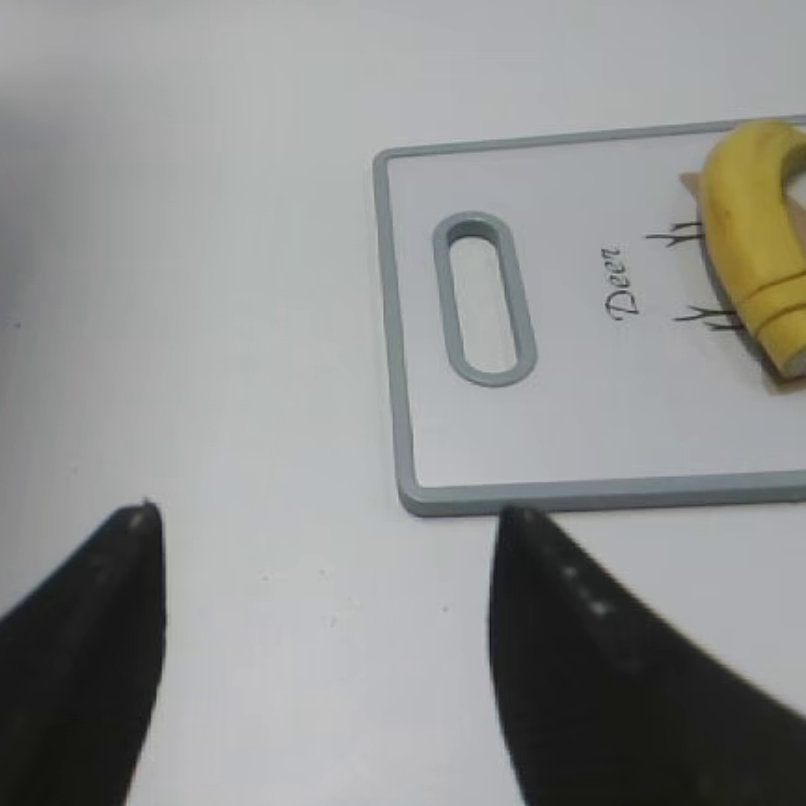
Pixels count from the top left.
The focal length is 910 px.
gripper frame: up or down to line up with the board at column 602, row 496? Go down.
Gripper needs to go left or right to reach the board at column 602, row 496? Right, I think.
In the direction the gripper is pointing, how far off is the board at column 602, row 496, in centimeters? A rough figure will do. Something like 22 cm.
